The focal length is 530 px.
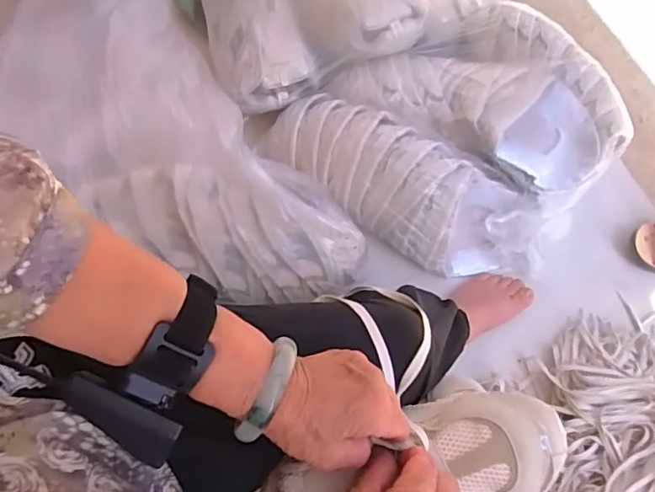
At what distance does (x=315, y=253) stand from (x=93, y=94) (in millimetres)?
388

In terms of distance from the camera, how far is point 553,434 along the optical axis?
39.8 cm

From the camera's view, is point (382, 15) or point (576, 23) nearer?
point (382, 15)

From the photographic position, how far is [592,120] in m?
0.788

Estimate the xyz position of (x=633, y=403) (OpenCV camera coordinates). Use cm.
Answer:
(42.7, 21.9, 73.3)

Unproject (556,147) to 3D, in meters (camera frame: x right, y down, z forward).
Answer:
(0.341, -0.148, 0.785)

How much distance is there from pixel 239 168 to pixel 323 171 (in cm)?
16.7

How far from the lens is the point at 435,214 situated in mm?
756

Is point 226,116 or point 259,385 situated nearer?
point 259,385

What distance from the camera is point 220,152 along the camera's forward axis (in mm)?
670

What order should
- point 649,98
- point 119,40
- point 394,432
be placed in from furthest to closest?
point 649,98 → point 119,40 → point 394,432

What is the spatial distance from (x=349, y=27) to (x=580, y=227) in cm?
51.2

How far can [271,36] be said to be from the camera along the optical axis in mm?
783

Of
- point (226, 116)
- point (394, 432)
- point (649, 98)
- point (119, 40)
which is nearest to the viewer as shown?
point (394, 432)

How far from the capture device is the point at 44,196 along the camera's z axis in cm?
24.8

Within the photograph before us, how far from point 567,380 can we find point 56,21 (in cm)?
95.2

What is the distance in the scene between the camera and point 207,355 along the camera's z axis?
290 mm

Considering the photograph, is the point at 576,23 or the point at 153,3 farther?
the point at 576,23

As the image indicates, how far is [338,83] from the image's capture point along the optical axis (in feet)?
2.740

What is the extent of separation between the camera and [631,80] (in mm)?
1014

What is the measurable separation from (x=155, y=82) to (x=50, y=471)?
56.2 cm

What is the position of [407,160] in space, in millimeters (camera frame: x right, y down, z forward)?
(112, -120, 738)

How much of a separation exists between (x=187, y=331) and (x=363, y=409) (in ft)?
0.378
